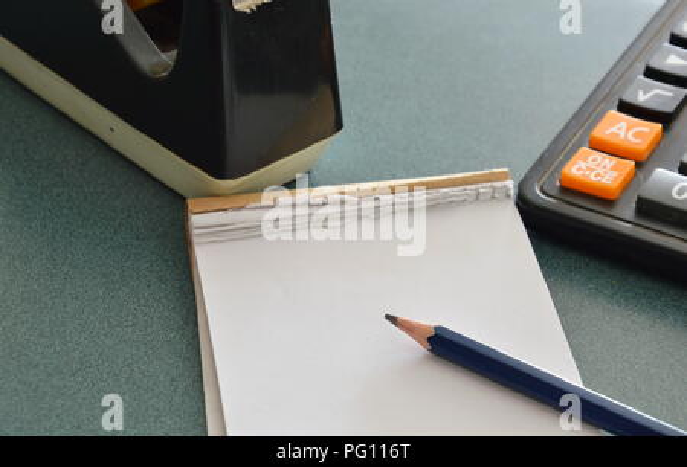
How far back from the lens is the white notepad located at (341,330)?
0.307 m
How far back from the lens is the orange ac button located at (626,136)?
0.335 m
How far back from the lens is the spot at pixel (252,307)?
0.309 m
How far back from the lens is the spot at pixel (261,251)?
0.320 m
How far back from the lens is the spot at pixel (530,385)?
0.294 m
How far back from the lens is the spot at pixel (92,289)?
0.316 m
